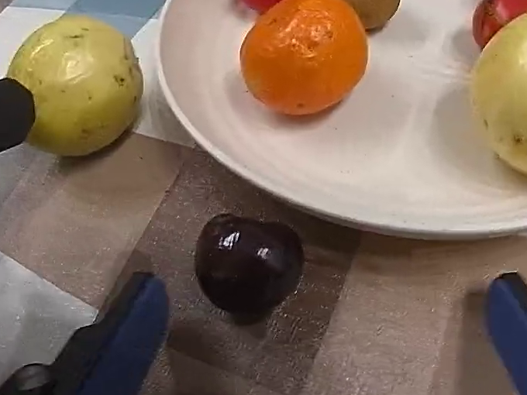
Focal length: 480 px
the white plate at (400, 159) vs the small dark glossy purple-brown fruit at (249, 265) closest: The small dark glossy purple-brown fruit
the small dark glossy purple-brown fruit at (249, 265) measured width: 0.03 m
